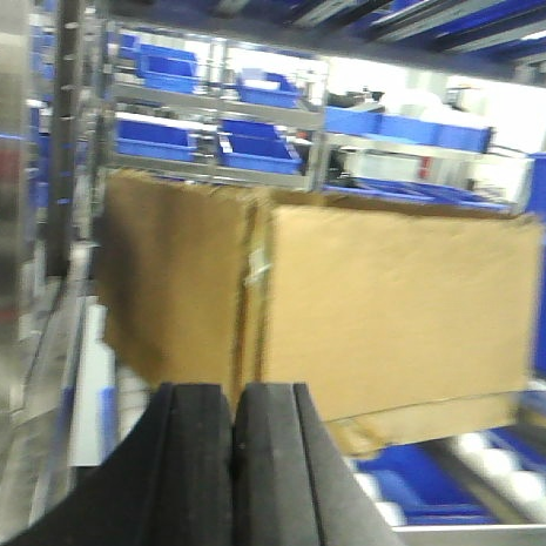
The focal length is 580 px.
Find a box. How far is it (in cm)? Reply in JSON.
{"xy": [377, 311], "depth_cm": 45.4}
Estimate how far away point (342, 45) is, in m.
1.04
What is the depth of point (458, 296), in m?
0.50
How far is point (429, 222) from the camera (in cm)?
46.6
